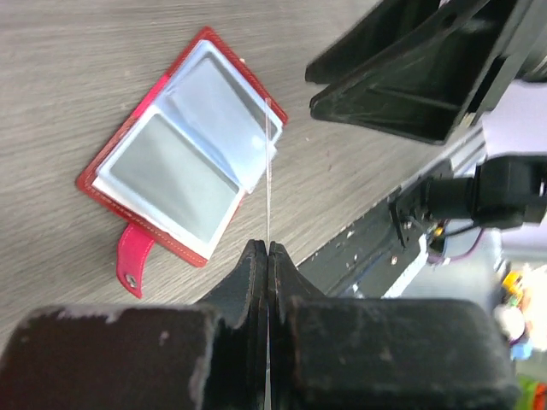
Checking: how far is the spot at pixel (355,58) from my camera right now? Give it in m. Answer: 0.218 m.
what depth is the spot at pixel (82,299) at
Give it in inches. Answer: 7.7 in.
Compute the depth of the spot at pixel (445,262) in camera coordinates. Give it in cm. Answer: 54.7 cm.
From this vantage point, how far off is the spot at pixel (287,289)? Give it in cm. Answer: 8.7 cm.
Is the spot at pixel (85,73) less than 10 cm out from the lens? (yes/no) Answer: No.
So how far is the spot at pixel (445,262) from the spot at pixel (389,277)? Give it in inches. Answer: 7.1 in.
